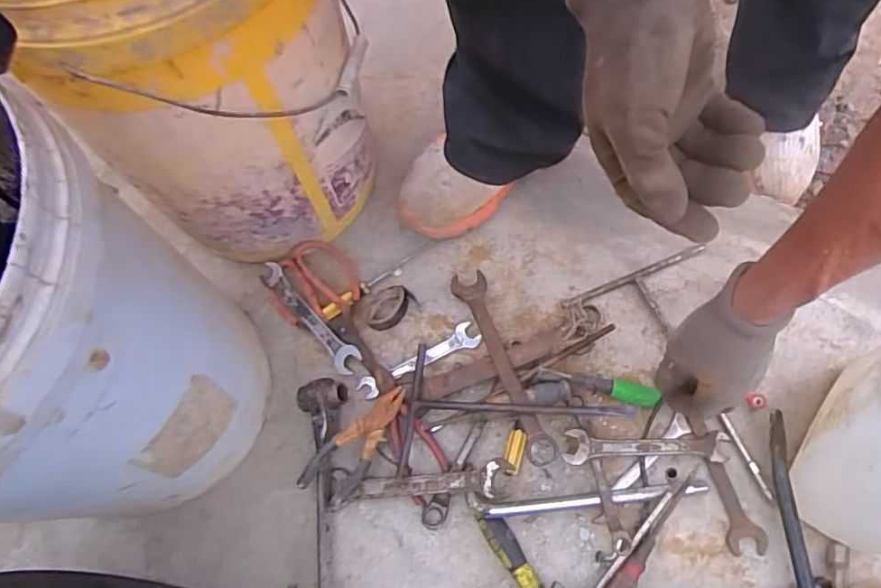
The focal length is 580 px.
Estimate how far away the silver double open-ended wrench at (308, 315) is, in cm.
67.2
